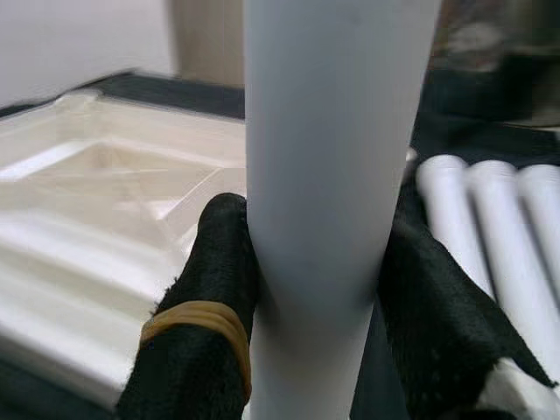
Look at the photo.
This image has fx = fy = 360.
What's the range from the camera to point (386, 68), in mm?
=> Close to 57 mm.
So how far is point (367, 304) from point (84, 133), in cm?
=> Looks like 44.7 cm.
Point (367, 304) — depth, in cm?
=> Maybe 8.2 cm.
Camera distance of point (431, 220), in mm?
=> I'd estimate 354 mm.
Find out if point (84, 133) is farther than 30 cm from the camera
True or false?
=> True
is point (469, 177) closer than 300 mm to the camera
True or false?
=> False
